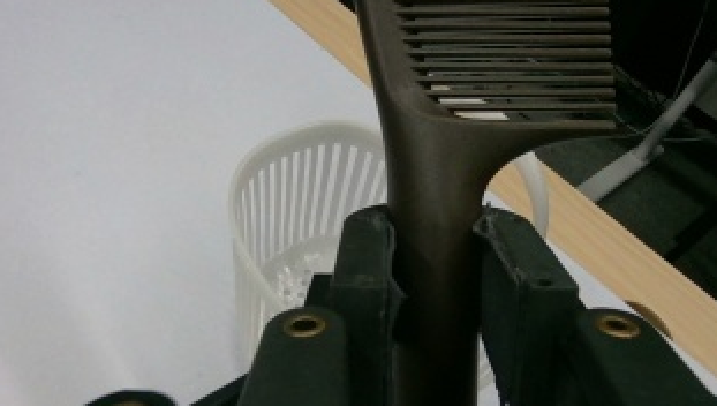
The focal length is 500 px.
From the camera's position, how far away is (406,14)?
0.315ft

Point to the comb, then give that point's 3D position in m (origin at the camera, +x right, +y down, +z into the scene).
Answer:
(446, 174), at (0.016, -0.005, 0.091)

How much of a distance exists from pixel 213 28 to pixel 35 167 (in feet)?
0.640

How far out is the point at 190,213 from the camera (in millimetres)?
307

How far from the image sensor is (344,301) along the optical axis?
0.073 metres

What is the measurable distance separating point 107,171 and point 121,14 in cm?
17.9

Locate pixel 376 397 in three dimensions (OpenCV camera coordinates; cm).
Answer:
(0.3, 2.9, 7.4)

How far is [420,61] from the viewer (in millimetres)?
97

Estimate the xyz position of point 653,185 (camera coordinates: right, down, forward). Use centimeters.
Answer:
(91.7, -5.4, 149.6)

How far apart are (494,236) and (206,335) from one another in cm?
20.8

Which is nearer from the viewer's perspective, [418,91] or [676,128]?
[418,91]

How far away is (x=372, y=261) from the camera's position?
3.17 inches

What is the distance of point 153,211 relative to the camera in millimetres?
304

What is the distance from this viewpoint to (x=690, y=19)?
4.719ft

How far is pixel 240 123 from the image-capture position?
369 millimetres

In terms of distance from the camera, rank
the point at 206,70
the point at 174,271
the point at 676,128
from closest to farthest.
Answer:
1. the point at 174,271
2. the point at 206,70
3. the point at 676,128

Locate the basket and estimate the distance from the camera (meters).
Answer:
(289, 208), 0.258 meters

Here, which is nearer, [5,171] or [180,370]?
[180,370]

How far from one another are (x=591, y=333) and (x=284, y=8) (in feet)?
1.647
